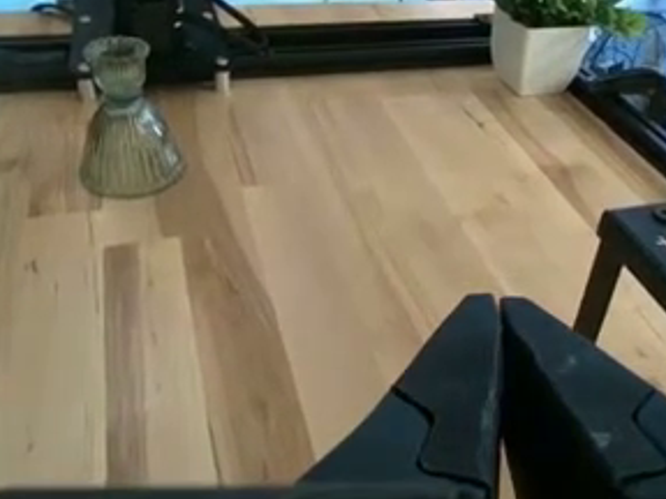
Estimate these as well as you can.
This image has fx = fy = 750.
how far past the spot at (248, 347) is the spot at (3, 26), depth-wise
Tell me briefly.
=> Close to 11.9 inches.
Camera-to-spot at (35, 209) range? Tell me briefly.
=> It's about 19.9 inches away.
The spot at (144, 451) and the spot at (31, 86): which is further from the camera? Tell me briefly.
=> Looks like the spot at (31, 86).
Depth estimate for the spot at (93, 51), please. Tell me briefly.
=> Approximately 19.4 inches.
Find the distance between the spot at (3, 26) and the spot at (93, 51). Tell me briefly.
=> Just about 10.8 inches.
